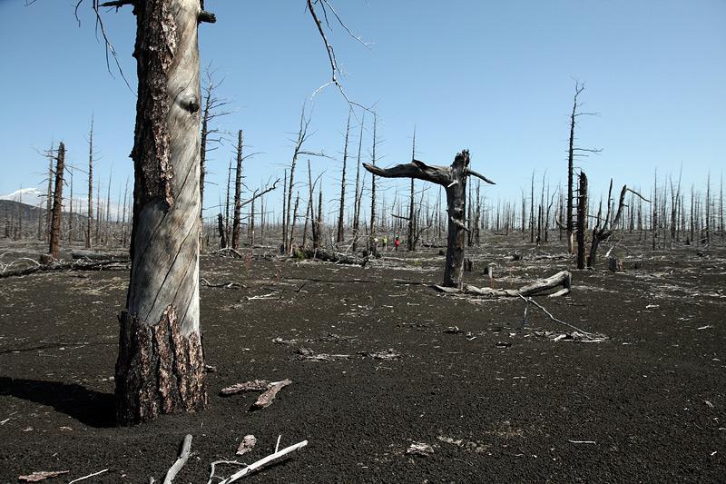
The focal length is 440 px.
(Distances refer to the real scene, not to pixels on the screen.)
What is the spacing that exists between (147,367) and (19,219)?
59213 millimetres

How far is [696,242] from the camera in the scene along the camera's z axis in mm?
40969

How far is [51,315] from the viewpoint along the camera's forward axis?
7148 mm

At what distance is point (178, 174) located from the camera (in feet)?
10.2

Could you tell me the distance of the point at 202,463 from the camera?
7.87 feet

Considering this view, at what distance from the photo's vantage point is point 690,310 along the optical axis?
815 cm

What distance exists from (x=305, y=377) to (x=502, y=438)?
183cm

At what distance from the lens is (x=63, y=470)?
7.42 feet

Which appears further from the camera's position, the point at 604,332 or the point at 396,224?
the point at 396,224

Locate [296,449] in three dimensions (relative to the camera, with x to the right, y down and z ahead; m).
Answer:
(-0.39, 1.22, 2.57)

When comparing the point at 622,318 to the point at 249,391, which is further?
the point at 622,318

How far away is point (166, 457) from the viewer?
2443 millimetres

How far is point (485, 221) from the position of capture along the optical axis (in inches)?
2800

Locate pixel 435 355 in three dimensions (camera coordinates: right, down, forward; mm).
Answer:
(815, 1281, 4930)

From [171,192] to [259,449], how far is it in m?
1.81

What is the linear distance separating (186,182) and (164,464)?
1830 mm

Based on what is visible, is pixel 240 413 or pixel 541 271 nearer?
pixel 240 413

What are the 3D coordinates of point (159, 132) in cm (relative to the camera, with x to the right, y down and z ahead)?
(-143, -77, 307)

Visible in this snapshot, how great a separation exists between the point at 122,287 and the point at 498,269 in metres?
12.9

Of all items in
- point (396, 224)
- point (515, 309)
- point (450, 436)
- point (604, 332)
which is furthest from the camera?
point (396, 224)

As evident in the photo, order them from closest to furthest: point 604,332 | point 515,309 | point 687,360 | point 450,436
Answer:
point 450,436 < point 687,360 < point 604,332 < point 515,309

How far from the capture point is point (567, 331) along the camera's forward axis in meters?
6.30

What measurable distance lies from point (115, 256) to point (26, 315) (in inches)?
276
